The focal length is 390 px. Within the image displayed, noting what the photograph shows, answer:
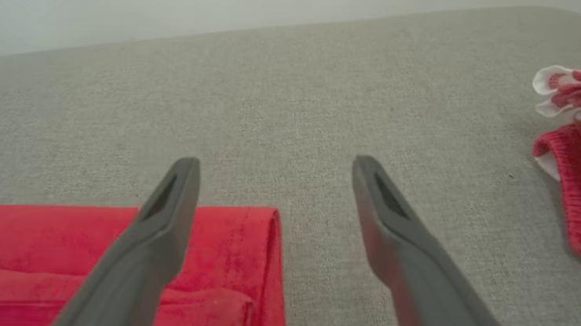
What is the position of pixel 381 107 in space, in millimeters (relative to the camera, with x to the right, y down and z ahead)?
(63, -38, 263)

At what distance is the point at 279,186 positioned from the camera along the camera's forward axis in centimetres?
21.9

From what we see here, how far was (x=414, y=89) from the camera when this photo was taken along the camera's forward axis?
0.28 meters

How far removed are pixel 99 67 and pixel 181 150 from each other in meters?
0.16

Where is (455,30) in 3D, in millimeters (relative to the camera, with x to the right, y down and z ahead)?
(155, -123, 350)

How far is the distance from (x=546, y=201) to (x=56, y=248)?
0.25m

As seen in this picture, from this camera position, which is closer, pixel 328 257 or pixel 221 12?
pixel 328 257

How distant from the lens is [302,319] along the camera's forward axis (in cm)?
17.1

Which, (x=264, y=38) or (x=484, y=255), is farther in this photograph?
(x=264, y=38)

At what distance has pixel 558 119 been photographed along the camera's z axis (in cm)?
24.5

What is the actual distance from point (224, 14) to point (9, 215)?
40.3 cm

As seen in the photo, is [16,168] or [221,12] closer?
[16,168]

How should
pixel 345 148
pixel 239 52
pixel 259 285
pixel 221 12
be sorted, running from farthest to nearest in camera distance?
pixel 221 12 → pixel 239 52 → pixel 345 148 → pixel 259 285

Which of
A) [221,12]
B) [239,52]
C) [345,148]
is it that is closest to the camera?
[345,148]

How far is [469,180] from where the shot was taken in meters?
0.21

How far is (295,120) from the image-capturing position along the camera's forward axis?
258mm

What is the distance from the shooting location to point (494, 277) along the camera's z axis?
0.18 metres

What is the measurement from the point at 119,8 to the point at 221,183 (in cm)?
42.5

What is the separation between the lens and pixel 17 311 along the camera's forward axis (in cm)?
16.6

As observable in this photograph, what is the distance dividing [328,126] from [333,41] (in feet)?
0.43

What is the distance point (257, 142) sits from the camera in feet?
0.81

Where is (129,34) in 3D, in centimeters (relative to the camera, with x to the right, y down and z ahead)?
(-23.6, -18.8, 54.9)

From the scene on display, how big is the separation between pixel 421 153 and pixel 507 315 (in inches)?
3.74
